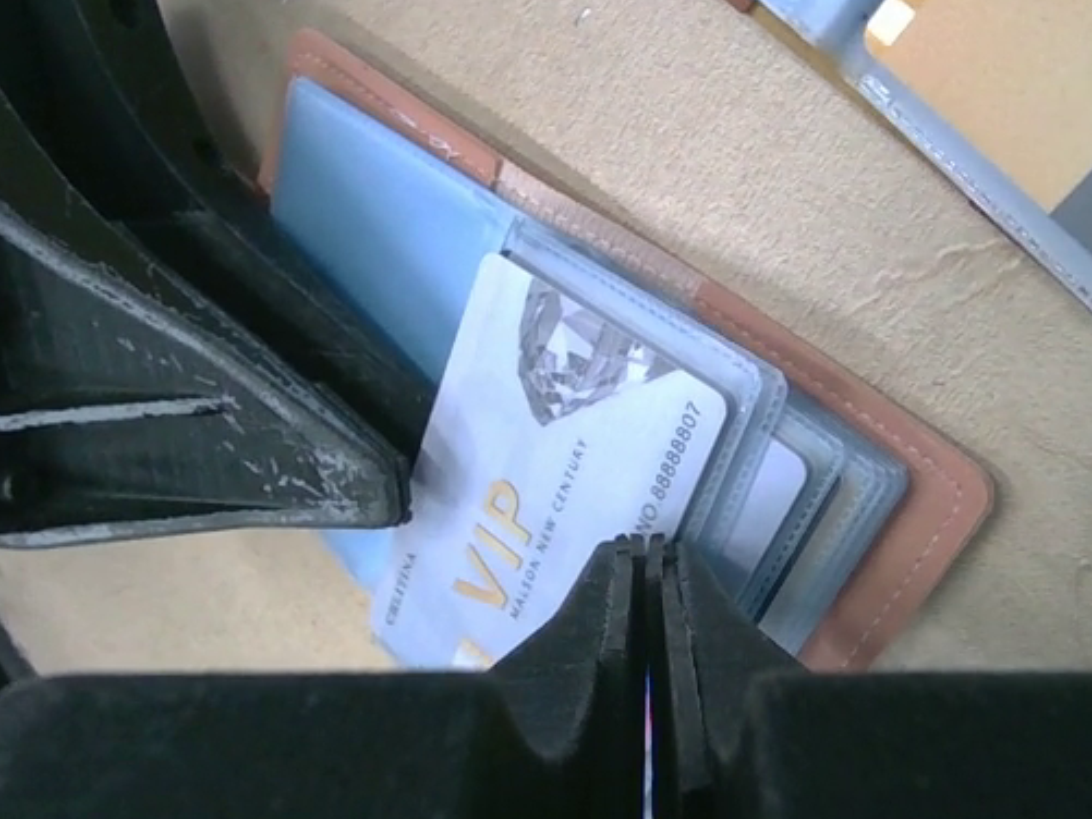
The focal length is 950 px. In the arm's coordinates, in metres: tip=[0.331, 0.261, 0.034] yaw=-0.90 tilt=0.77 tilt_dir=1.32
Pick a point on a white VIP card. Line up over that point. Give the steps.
White VIP card: at (572, 428)
Spot straight below the gripper: (663, 513)
Error right in the image: about -0.018 m
Error up in the image: about 0.011 m
Image right, in the arm's axes = (cos(yaw), sin(yaw)) = (cos(-0.90), sin(-0.90)) = (0.622, -0.783)
Image up, in the arm's axes = (-sin(yaw), cos(yaw)) = (0.783, 0.622)
Move = error right * image right + error up * image up = -0.018 * (0.622, -0.783) + 0.011 * (0.783, 0.622) = (-0.003, 0.021) m
New position = tip + move = (0.331, 0.261) + (-0.003, 0.021) = (0.328, 0.282) m
Length of the move = sqrt((-0.003)^2 + 0.021^2) = 0.021 m
Lined up before moving (within 0.02 m)? 0.021 >= 0.02, so no
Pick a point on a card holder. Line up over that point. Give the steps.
Card holder: at (942, 506)
Spot straight below the gripper: (663, 513)
Error right in the image: about 0.039 m
Error up in the image: about 0.002 m
Image right, in the arm's axes = (cos(yaw), sin(yaw)) = (cos(-0.90), sin(-0.90)) = (0.622, -0.783)
Image up, in the arm's axes = (-sin(yaw), cos(yaw)) = (0.783, 0.622)
Move = error right * image right + error up * image up = 0.039 * (0.622, -0.783) + 0.002 * (0.783, 0.622) = (0.026, -0.029) m
New position = tip + move = (0.331, 0.261) + (0.026, -0.029) = (0.357, 0.232) m
Length of the move = sqrt(0.026^2 + (-0.029)^2) = 0.039 m
Lined up before moving (within 0.02 m)? 0.039 >= 0.02, so no
